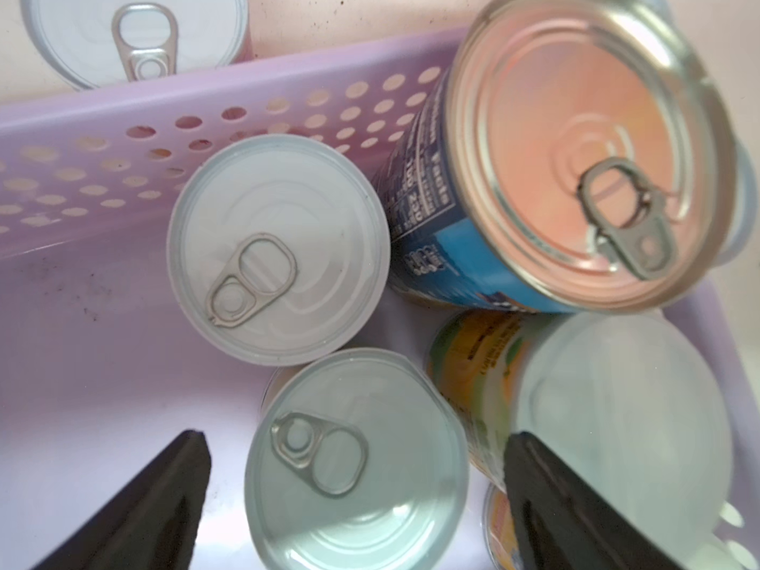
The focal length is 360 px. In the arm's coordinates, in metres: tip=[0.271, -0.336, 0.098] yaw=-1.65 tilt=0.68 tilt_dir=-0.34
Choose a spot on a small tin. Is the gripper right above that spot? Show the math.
Small tin: pixel (357, 468)
Where the gripper would land: (340, 426)
Offset right in the picture ≈ 0.006 m
Offset up in the picture ≈ -0.013 m
Picture right, in the arm's axes = (cos(yaw), sin(yaw)) = (cos(-1.65), sin(-1.65)) = (-0.079, -0.997)
Picture up, in the arm's axes = (-sin(yaw), cos(yaw)) = (0.997, -0.079)
Move = offset right · picture right + offset up · picture up = 0.006 · (-0.079, -0.997) + (-0.013) · (0.997, -0.079) = (-0.013, -0.005) m
Target = tip + move = (0.271, -0.336) + (-0.013, -0.005) = (0.258, -0.341) m
Distance to move = √((-0.013)² + (-0.005)²) = 0.014 m
Lined up (within 0.02 m)? 0.014 < 0.02, so yes
